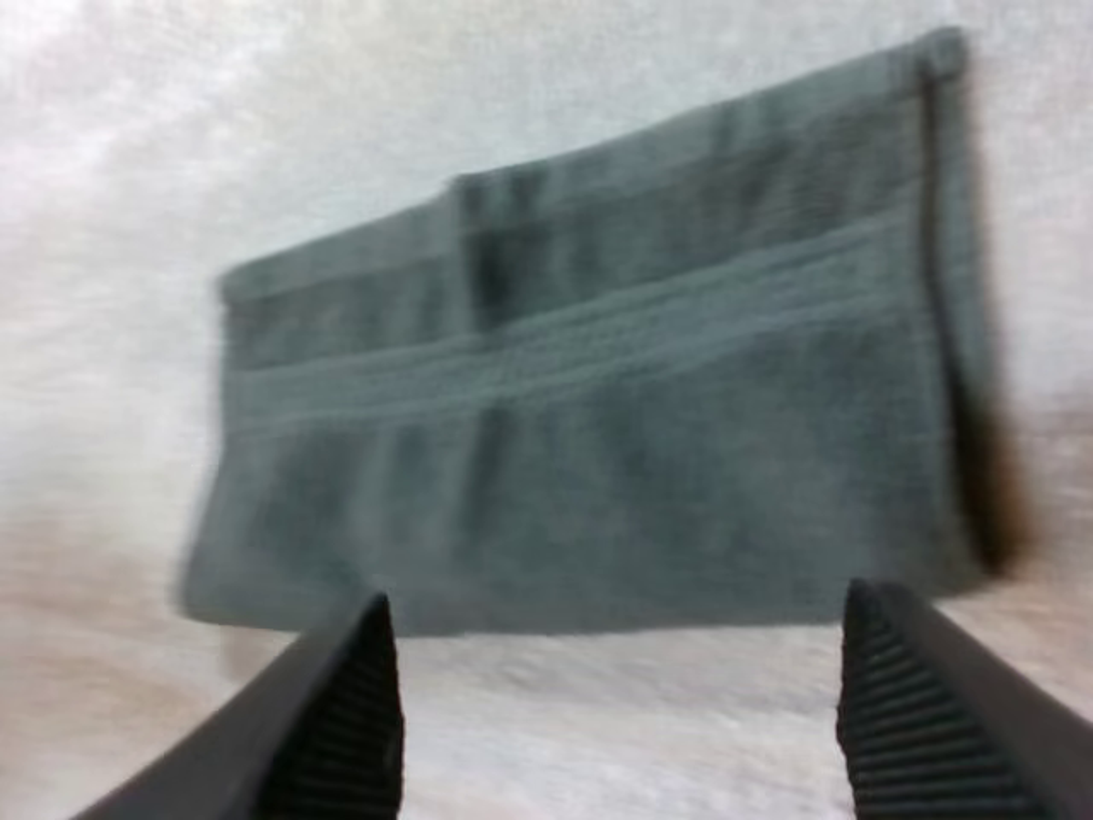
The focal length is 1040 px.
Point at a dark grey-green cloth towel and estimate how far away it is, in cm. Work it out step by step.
Pixel: (654, 376)
Opposite edges: (561, 156), (596, 628)
Size in the image = sqrt((596 - 561)^2 + (628 - 156)^2) = 473 px
Actual size ≈ 14.5 cm
Depth = focal length * actual size / size in the image = 1040 * 14.5 / 473 = 31.9 cm
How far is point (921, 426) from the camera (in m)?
0.245
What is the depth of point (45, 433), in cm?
51.7
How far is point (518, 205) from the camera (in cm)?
33.5
